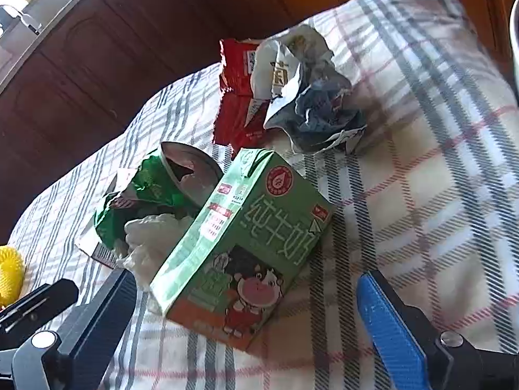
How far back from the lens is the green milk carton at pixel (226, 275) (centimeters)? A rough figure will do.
13 centimeters

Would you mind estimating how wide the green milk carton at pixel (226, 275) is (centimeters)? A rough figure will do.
5 centimeters

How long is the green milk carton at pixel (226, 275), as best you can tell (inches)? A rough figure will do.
3 inches

